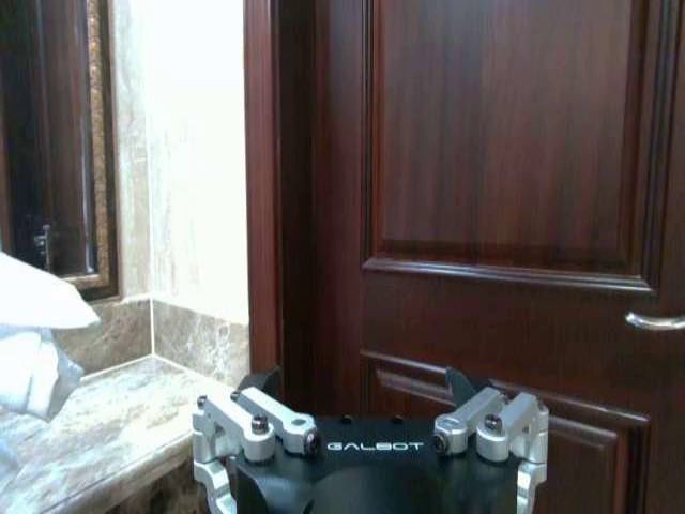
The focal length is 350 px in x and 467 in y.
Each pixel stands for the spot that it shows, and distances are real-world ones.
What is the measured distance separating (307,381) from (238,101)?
43.6 cm

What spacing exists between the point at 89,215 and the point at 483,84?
803 mm

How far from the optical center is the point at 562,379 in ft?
1.563

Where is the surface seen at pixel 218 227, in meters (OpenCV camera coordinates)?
(-0.261, -0.052, 0.705)

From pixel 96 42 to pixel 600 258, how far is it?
98.9 centimetres

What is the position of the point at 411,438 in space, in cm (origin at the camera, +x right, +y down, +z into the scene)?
(2.2, 4.7, 12.2)

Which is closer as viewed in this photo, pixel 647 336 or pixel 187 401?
pixel 647 336

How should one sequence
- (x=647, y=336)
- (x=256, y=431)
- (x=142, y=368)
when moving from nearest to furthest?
(x=256, y=431), (x=647, y=336), (x=142, y=368)

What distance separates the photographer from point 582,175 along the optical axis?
456mm

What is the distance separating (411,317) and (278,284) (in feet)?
0.782

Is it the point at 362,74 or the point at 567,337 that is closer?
the point at 567,337

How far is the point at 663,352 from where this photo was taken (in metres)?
0.415

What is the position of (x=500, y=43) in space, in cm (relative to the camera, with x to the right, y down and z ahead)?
(22.1, -23.7, 50.4)

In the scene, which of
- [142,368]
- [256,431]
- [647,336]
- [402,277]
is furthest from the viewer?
[142,368]

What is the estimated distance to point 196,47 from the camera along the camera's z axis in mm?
726

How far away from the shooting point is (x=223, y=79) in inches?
26.91

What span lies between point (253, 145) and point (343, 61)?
207mm

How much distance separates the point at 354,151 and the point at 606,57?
379mm

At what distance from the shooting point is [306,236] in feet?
2.284

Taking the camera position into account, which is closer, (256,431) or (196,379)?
(256,431)

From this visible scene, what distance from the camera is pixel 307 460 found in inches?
4.61

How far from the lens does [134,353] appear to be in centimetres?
81.3

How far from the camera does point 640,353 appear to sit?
1.402ft
